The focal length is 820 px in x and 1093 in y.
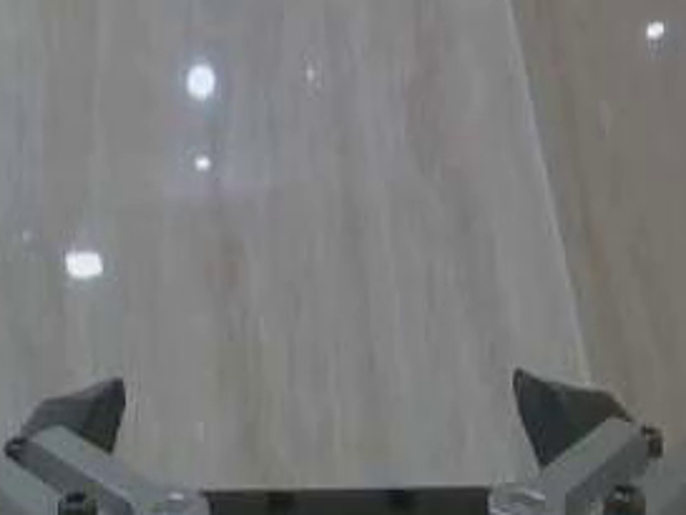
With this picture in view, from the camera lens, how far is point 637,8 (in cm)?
58.5

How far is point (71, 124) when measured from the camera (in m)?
0.717

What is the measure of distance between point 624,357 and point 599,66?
172mm

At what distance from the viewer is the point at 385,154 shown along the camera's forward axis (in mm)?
742

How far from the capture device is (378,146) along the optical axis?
744 millimetres

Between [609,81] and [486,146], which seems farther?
[486,146]

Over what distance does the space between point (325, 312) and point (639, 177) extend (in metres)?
0.260

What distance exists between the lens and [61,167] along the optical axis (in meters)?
0.703

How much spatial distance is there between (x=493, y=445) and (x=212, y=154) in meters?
0.304

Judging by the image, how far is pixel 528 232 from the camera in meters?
0.726

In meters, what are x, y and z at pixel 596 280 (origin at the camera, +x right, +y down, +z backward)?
(0.208, 0.013, -0.679)

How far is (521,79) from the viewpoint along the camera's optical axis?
77.7 centimetres

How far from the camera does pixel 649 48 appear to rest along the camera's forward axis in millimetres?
576

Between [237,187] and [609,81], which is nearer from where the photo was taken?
[609,81]

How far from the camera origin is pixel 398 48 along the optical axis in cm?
78.0

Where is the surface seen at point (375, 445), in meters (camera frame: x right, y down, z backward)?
(0.026, 0.111, -0.660)

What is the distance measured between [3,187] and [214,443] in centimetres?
25.4

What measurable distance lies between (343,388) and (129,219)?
0.699ft

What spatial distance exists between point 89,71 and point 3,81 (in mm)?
78

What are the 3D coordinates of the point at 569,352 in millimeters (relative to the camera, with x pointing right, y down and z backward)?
(189, 59, -696)
